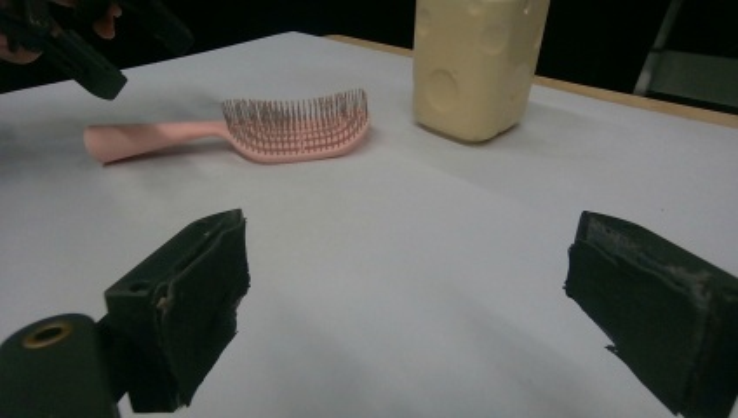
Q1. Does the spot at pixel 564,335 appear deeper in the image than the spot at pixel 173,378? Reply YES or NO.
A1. YES

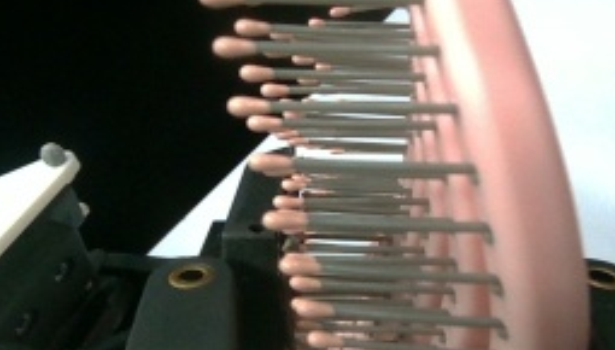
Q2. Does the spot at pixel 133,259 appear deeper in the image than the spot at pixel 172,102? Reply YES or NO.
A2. NO

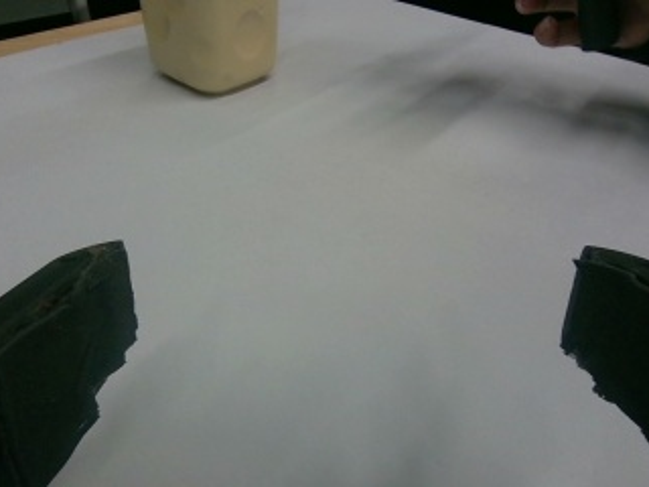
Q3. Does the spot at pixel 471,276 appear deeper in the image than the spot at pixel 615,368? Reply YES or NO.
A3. YES

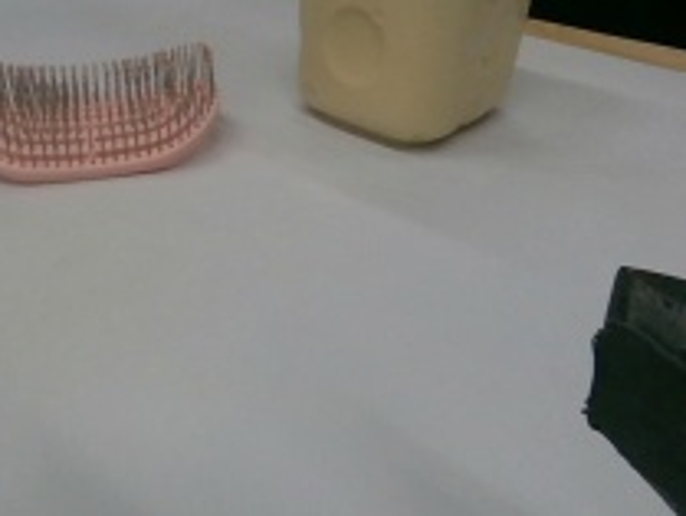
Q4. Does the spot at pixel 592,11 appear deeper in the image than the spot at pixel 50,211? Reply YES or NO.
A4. YES

